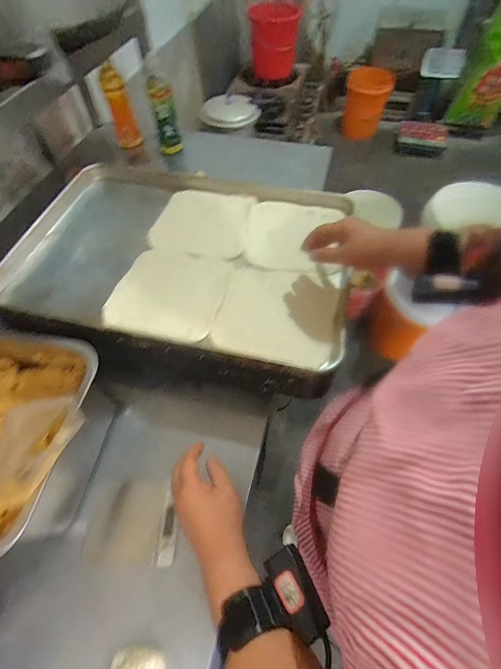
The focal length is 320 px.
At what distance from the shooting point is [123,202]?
2.210 feet

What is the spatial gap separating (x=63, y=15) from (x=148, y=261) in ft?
1.586

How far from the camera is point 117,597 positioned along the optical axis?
0.657 metres

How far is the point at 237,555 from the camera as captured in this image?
0.324m

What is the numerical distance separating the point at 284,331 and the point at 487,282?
271 mm

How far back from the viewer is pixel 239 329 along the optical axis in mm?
508

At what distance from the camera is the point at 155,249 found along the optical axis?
1.944ft

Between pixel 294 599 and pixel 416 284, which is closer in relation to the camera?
pixel 294 599

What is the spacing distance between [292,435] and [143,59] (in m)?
1.288

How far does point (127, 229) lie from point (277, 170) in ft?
2.168

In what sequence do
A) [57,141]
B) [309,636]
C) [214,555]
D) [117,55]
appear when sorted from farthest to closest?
1. [57,141]
2. [117,55]
3. [214,555]
4. [309,636]

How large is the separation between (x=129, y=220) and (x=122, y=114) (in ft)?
1.547

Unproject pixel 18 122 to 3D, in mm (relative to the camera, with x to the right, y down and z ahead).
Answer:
(-605, -551, 828)

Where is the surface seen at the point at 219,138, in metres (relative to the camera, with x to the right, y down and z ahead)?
(-0.098, -0.630, 1.027)

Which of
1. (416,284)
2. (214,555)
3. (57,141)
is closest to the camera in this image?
(214,555)

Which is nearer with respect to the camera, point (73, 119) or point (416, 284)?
point (416, 284)

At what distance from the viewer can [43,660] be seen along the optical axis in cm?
54.6

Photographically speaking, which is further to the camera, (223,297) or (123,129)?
(123,129)

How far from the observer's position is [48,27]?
1.817 feet

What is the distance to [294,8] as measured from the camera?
1.944 metres

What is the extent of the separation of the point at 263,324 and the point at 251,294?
0.063m

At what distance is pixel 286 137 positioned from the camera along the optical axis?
1.863m

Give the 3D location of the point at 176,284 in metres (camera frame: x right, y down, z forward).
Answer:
(-0.131, -0.089, 0.560)
